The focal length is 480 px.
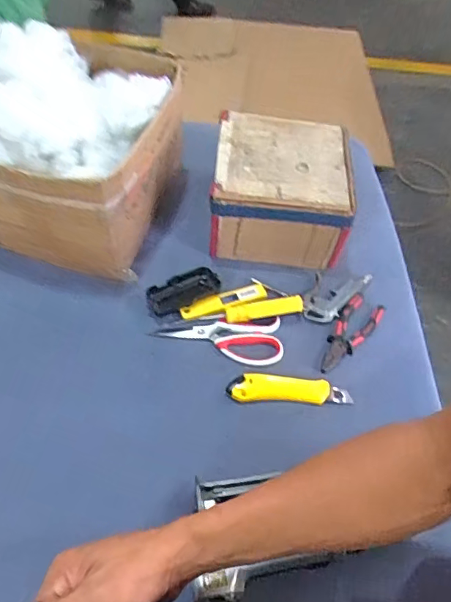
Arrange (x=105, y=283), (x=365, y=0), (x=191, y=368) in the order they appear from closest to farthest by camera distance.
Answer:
(x=191, y=368) < (x=105, y=283) < (x=365, y=0)

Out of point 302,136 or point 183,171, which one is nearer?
point 302,136

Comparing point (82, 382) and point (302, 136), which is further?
point (302, 136)

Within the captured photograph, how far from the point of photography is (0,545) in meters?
0.56

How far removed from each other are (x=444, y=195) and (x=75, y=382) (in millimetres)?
1921

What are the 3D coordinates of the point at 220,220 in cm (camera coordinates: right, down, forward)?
(-0.8, -12.0, 72.0)

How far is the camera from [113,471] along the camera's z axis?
60.8cm

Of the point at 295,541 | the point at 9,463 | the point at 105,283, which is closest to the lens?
the point at 295,541

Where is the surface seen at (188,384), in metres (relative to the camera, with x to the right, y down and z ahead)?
(-0.050, 0.113, 0.649)

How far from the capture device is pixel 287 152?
2.500 ft

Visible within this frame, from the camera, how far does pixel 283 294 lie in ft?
2.46

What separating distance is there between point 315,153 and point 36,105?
0.41 metres

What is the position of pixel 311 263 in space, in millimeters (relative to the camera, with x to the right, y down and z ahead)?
(140, -62, 787)

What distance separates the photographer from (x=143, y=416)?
629 mm

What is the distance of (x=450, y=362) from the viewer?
5.572 ft

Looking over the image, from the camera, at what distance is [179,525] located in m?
0.37

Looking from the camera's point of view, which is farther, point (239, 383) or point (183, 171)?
point (183, 171)

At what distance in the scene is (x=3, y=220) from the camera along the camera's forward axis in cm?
70.0

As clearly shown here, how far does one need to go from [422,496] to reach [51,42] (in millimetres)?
738

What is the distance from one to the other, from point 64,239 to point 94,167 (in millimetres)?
122

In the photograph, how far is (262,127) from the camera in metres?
0.79

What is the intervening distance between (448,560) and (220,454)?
29.2 cm

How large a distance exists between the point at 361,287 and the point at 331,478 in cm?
43.7
